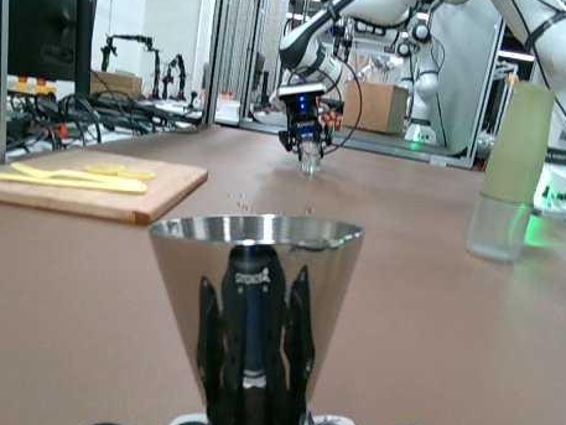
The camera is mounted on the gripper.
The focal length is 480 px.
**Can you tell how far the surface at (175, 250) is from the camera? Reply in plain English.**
The camera is 103 mm from the surface at (175, 250).

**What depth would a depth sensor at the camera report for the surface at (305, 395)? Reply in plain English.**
Looks like 110 mm.

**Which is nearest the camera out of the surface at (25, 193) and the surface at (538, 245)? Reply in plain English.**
The surface at (25, 193) is closest.

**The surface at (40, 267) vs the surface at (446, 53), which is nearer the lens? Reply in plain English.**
That would be the surface at (40, 267).

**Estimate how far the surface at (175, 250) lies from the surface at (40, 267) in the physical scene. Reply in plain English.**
My estimate is 358 mm.

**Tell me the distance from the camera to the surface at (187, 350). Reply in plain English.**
About 111 mm.

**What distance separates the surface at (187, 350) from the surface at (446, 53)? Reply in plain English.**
Looks like 3376 mm.

